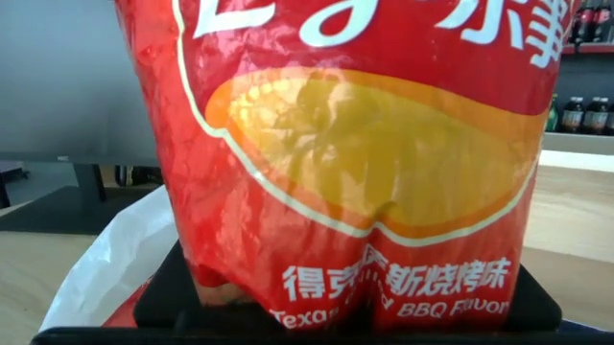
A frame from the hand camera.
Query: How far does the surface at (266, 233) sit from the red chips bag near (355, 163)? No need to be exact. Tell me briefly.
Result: It comes to 0.02 meters.
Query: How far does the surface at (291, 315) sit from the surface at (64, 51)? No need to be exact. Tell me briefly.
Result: It comes to 0.64 meters.
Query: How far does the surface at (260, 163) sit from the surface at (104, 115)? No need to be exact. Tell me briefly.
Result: It comes to 0.58 meters.
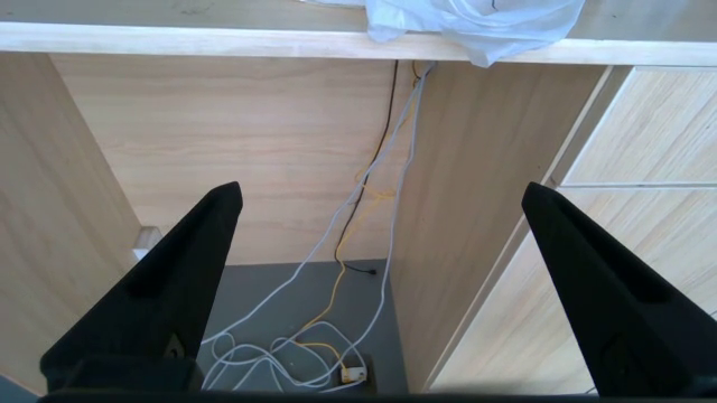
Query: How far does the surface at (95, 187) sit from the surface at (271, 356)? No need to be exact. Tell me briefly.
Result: It comes to 0.58 meters.
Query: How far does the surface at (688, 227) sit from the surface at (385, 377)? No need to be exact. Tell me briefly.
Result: It comes to 0.73 meters.
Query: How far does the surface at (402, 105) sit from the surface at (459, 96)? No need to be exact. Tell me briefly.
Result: It comes to 0.21 meters.
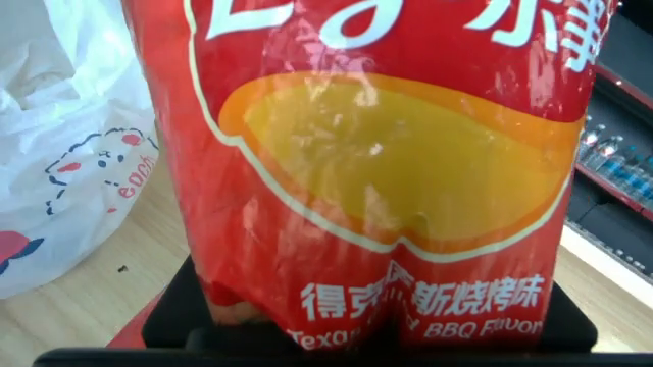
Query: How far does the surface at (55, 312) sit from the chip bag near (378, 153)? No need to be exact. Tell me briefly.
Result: It comes to 0.21 meters.
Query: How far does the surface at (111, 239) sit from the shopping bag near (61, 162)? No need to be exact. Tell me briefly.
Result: It comes to 0.08 meters.
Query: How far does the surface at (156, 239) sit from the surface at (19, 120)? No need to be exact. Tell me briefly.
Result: It comes to 0.12 meters.
